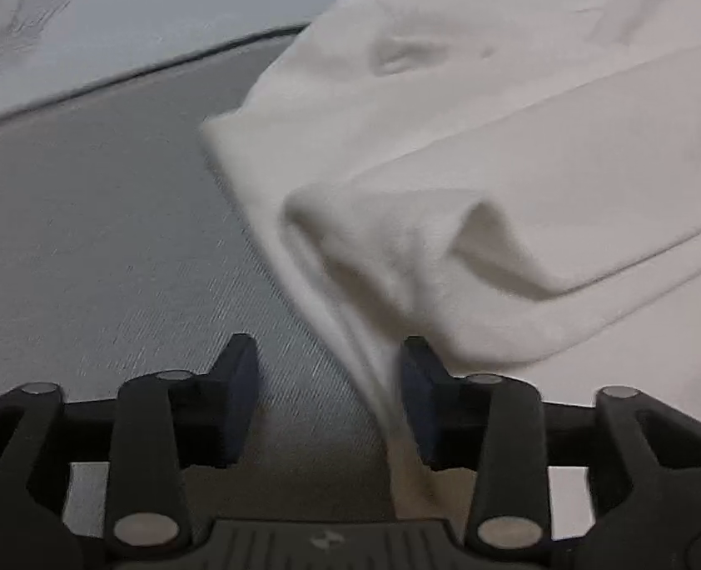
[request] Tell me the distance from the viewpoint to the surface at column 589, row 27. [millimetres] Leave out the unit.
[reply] 252
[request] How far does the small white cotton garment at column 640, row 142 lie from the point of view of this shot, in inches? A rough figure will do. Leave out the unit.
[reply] 8
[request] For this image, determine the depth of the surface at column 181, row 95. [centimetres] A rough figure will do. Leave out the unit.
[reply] 24
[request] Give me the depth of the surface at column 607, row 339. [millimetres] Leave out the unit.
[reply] 197
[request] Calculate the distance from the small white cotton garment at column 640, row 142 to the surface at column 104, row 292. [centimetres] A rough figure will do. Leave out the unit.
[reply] 21
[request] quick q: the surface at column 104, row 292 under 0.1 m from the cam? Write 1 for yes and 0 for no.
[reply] 0
